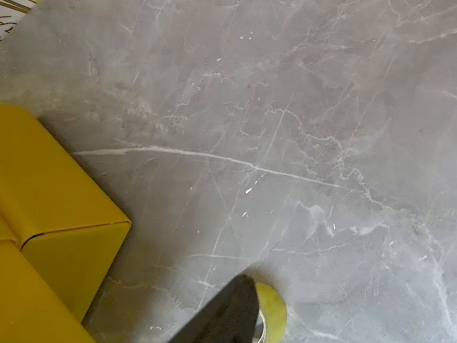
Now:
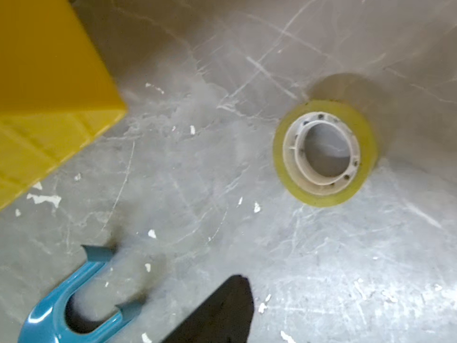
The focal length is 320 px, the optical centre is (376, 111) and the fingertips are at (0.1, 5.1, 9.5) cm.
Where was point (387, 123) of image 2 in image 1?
[283, 284]
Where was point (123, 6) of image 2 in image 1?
[127, 284]
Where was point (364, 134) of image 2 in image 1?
[271, 297]
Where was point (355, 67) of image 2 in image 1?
[255, 257]
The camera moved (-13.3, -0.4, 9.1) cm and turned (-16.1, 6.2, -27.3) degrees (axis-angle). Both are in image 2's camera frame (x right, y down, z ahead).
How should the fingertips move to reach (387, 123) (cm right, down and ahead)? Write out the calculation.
In image 1: (283, 284)
Lens distortion: small
Corrected for the turn = (283, 284) rotated by (16.1, -6.2, 27.3) degrees = (207, 124)
Disparity in x = 207 - 387 = -180 px
Pixels from centre = 207 - 376 = -169 px
Depth = (focal length * move right - pixels from centre * move ahead) / disparity = (320 * (-13.3) - (-169) * 9.1) / (-180) = (-4256 - (-1537.9)) / (-180) = -2718.1 / (-180) = 15.1 cm
Right of the camera = (x - centre x) * depth / focal length = (387 - 376) * 15.1 / 320 = 0.5 cm
Down from the camera = (y - centre y) * depth / focal length = (123 - 111) * 15.1 / 320 = 0.6 cm
Offset = (right, down, depth) - fingertips = (0.5, 0.6, 15.1) - (0.1, 5.1, 9.5) = (0.4, -4.5, 5.6) cm
Between the fingers? no
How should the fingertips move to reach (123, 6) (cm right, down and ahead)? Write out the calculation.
In image 1: (127, 284)
Lens distortion: small
Corrected for the turn = (127, 284) rotated by (16.1, -6.2, 27.3) degrees = (49, 54)
Disparity in x = 49 - 123 = -74 px
Pixels from centre = 49 - 376 = -327 px
Depth = (focal length * move right - pixels from centre * move ahead) / disparity = (320 * (-13.3) - (-327) * 9.1) / (-74) = (-4256 - (-2975.7)) / (-74) = -1280.3 / (-74) = 17.3 cm
Right of the camera ≈ -13.8 cm
Down from the camera ≈ -5.3 cm
Offset = (right, down, depth) - fingertips = (-13.8, -5.3, 17.3) - (0.1, 5.1, 9.5) = (-13.9, -10.4, 7.8) cm
Between the fingers? no
